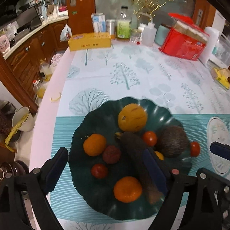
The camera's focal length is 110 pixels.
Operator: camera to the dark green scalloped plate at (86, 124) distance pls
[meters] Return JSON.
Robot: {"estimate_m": 0.197}
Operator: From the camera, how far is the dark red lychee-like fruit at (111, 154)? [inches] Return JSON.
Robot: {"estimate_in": 6.5}
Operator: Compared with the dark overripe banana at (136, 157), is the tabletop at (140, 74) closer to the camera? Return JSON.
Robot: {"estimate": false}
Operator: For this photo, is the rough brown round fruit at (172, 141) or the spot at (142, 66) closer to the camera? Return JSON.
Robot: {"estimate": "rough brown round fruit at (172, 141)"}
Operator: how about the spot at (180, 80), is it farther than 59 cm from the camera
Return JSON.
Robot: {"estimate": false}
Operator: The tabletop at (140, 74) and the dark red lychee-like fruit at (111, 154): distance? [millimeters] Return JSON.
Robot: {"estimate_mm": 256}
